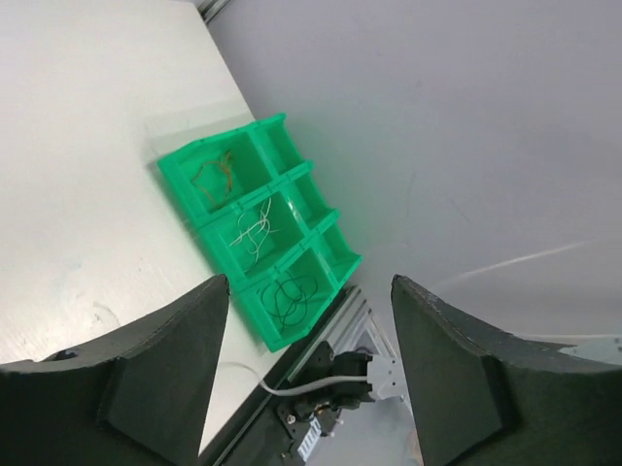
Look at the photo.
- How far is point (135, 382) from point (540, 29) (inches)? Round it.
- 29 in
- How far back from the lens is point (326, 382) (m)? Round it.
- 0.65 m
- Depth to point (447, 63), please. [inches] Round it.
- 27 in
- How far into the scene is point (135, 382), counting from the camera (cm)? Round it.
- 7 cm
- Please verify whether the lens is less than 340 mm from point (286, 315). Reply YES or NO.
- NO
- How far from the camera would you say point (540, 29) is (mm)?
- 597 mm
